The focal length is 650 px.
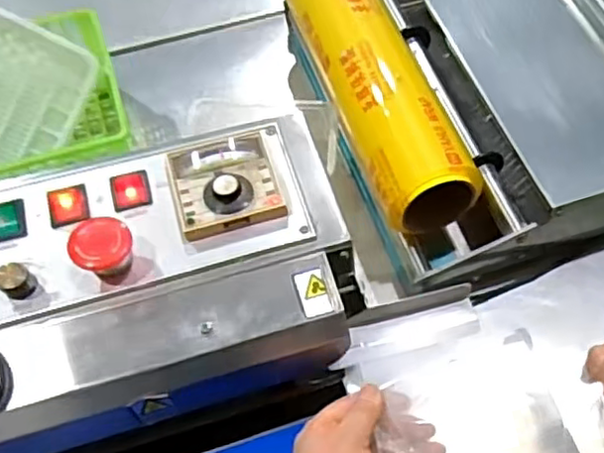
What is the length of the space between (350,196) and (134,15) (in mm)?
452

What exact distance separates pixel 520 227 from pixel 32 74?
571 millimetres

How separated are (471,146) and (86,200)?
41.1 cm

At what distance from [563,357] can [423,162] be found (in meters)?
0.236

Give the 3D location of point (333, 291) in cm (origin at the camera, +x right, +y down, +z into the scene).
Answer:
(2.3, 4.5, 43.7)

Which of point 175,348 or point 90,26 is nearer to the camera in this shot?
point 175,348

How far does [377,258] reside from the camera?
0.738 meters

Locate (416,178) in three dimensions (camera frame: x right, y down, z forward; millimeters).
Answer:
(114, -46, 632)

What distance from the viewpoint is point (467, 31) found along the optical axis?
778mm

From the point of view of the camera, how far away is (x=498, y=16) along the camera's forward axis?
30.90 inches

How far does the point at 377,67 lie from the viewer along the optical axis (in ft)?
2.329

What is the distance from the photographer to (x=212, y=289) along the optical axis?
1.464 feet

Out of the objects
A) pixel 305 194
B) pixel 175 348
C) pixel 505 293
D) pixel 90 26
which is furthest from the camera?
pixel 90 26

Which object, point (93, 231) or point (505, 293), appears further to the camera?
point (505, 293)

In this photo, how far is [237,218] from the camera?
46.2cm

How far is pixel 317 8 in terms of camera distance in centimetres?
77.9

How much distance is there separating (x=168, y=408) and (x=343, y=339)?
126mm

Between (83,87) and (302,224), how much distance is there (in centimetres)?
46.4

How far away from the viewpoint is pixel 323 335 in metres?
0.443

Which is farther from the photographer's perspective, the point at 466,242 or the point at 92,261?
the point at 466,242

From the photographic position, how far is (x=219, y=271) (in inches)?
17.88

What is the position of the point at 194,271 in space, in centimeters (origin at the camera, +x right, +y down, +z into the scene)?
(-6.9, 3.2, 45.6)

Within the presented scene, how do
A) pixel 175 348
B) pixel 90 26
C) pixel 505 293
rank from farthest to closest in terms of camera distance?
pixel 90 26 > pixel 505 293 > pixel 175 348
